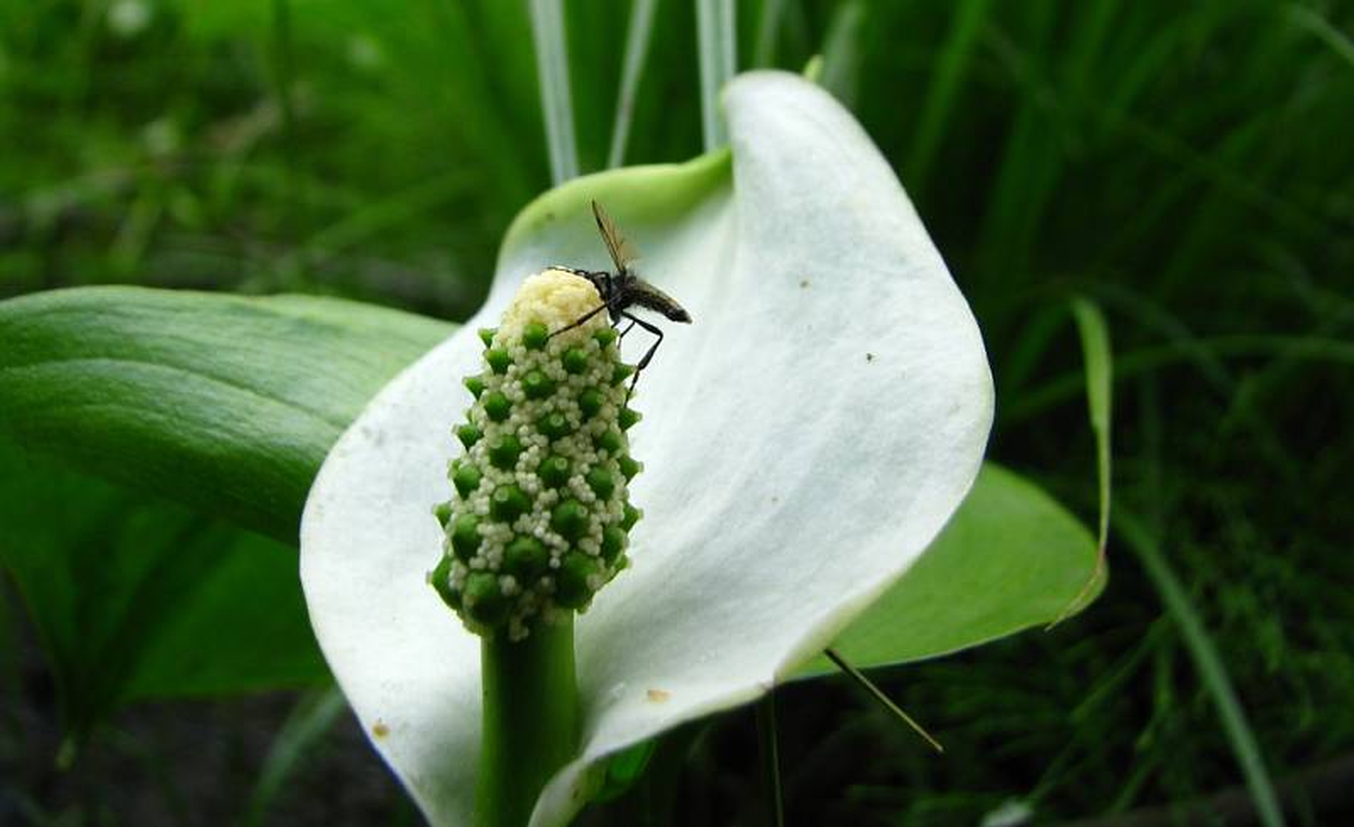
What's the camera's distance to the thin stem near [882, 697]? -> 4.8in
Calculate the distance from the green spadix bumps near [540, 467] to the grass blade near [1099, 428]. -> 2.0in
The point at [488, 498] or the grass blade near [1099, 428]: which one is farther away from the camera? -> the grass blade near [1099, 428]
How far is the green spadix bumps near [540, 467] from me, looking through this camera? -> 4.7in
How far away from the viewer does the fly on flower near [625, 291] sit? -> 5.2in
